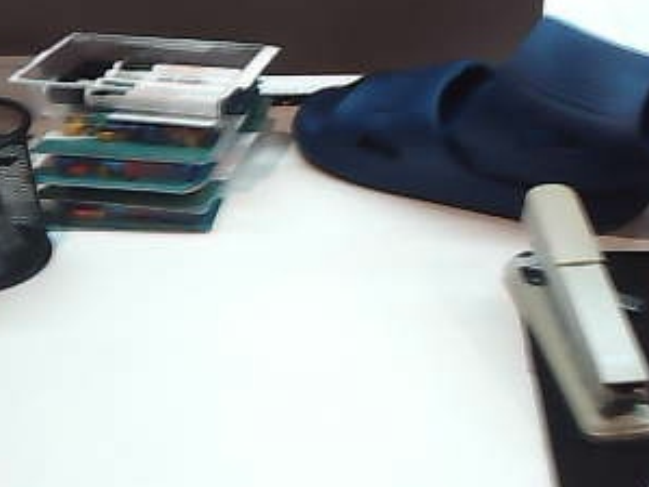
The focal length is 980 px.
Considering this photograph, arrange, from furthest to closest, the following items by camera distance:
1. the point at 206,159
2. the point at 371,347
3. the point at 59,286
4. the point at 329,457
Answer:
the point at 206,159 > the point at 59,286 > the point at 371,347 > the point at 329,457

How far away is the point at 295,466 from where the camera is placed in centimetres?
48.1

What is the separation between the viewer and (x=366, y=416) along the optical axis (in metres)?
0.511

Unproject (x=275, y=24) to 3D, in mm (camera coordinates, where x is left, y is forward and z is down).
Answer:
(41, 828, -183)

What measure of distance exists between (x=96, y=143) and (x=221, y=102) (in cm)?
9.6

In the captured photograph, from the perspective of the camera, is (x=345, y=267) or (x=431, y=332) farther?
(x=345, y=267)

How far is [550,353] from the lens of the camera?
0.537 metres

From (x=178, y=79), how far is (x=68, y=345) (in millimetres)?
242

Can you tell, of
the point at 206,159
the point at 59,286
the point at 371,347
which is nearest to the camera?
the point at 371,347

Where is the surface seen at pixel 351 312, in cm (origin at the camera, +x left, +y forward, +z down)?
(-1.6, 59.0, 4.2)

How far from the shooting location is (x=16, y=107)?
2.071 feet

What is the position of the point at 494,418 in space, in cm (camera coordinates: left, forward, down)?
(-8.7, 50.7, 9.0)

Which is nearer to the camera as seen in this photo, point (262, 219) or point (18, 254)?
point (18, 254)

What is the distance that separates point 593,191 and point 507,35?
0.746ft

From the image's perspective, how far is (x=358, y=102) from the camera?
0.732 meters

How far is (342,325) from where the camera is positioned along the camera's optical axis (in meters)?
0.580

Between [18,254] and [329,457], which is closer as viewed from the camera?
[329,457]

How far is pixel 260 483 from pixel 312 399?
67 mm

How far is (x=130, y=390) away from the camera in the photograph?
53.4 centimetres

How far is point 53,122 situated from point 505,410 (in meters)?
0.417

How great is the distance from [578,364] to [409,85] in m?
0.284

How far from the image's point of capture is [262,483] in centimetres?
47.2

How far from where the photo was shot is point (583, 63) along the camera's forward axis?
639 mm
